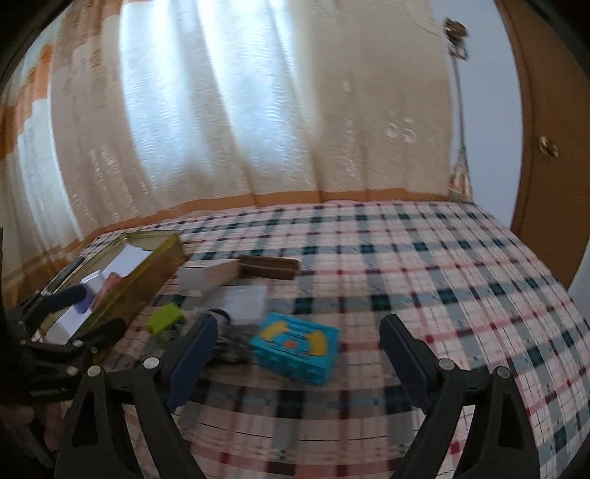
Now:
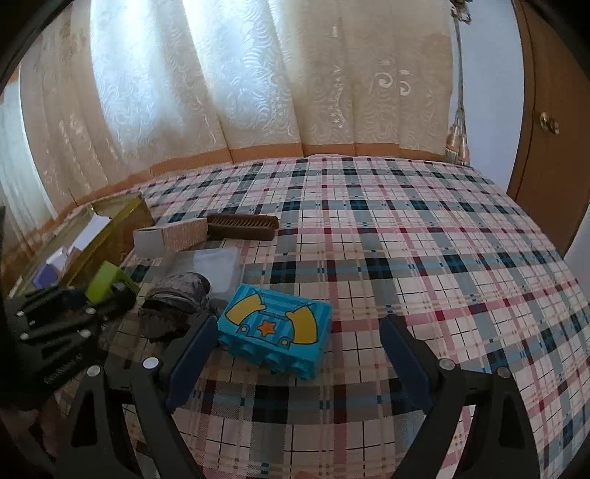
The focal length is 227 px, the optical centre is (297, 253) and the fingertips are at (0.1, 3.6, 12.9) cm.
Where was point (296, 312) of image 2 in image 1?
[313, 334]
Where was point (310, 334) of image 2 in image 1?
[323, 349]
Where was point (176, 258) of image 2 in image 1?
[212, 292]
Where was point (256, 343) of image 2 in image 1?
[282, 355]
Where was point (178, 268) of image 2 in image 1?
[214, 300]
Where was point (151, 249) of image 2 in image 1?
[193, 284]
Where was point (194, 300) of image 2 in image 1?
[231, 326]
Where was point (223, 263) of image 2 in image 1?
[254, 297]
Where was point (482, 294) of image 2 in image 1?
[470, 320]
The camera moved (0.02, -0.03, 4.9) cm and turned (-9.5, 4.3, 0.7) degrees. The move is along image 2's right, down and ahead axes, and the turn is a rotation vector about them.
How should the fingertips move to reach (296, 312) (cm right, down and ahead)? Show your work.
Same point in image 1: (313, 334)
Lens distortion: too large to triangulate
Depth by eye ≈ 12.8 cm
Right of the camera = (x − centre x) × depth ÷ focal length = (296 − 297) × 12.8 ÷ 227 = -0.1 cm
Down from the camera = (y − centre y) × depth ÷ focal length = (312 − 253) × 12.8 ÷ 227 = 3.3 cm
Offset = (right, down, depth) − fingertips = (-0.1, 3.3, 12.8) − (0.1, 3.6, 12.9) = (-0.2, -0.3, -0.1) cm
Between the fingers? yes
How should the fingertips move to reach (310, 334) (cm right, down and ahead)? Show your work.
Same point in image 1: (323, 349)
Lens distortion: too large to triangulate
Depth by eye ≈ 11.7 cm
Right of the camera = (x − centre x) × depth ÷ focal length = (310 − 297) × 11.7 ÷ 227 = 0.7 cm
Down from the camera = (y − centre y) × depth ÷ focal length = (334 − 253) × 11.7 ÷ 227 = 4.2 cm
Offset = (right, down, depth) − fingertips = (0.7, 4.2, 11.7) − (0.1, 3.6, 12.9) = (0.6, 0.6, -1.2) cm
Between the fingers? yes
